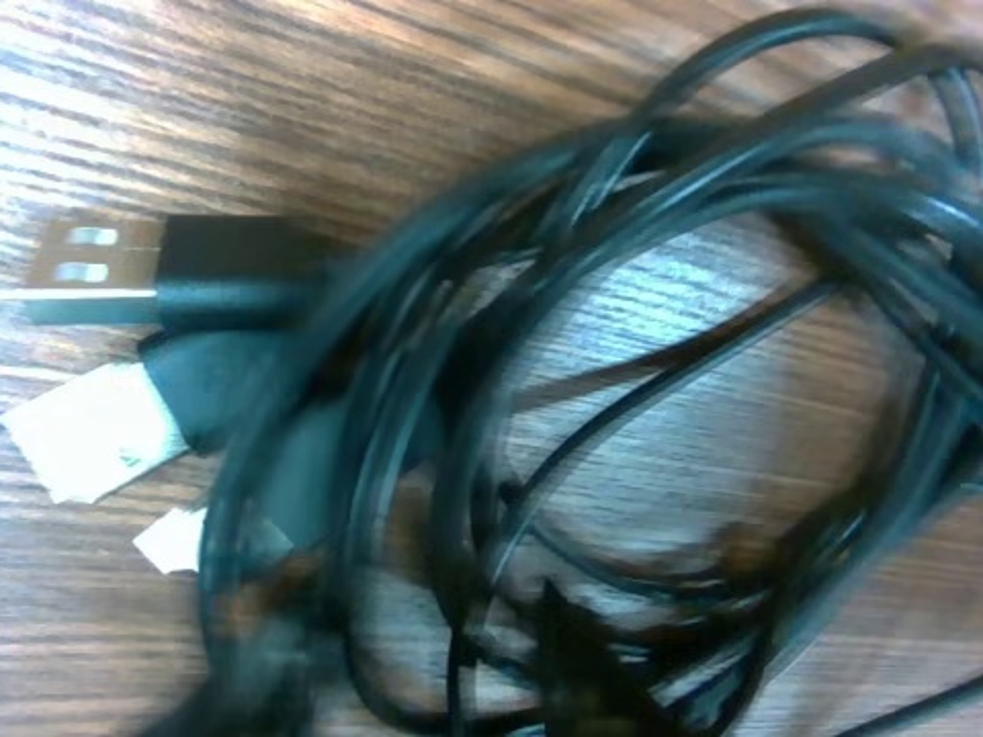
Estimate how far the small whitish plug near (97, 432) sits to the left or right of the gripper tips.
4.1 cm to the left
